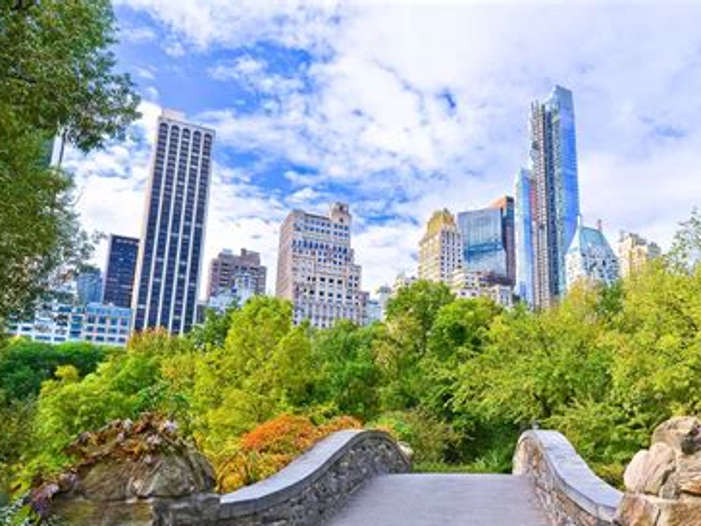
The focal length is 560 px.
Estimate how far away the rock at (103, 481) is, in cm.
374.5
